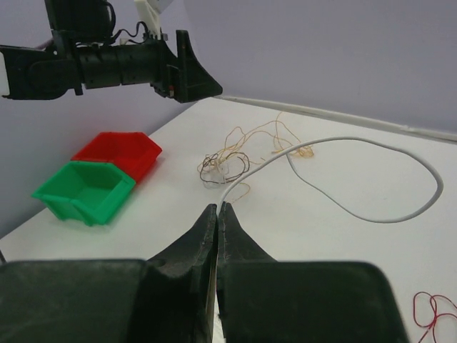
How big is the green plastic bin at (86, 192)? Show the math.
Actual span ~ 17.0 cm
Edges: (60, 219), (109, 162)
Span in pixels = sqrt((109 - 60)**2 + (219 - 162)**2) = 75 px
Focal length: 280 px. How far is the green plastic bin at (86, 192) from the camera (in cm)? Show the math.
Distance from the camera = focal length * actual span / span in pixels = 280 * 17.0 / 75 = 63.5 cm
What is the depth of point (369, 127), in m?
0.660
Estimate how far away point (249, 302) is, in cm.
3.1
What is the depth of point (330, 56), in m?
0.639
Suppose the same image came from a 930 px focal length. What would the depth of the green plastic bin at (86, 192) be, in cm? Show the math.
Distance from the camera = focal length * actual span / span in pixels = 930 * 17.0 / 75 = 210.8 cm
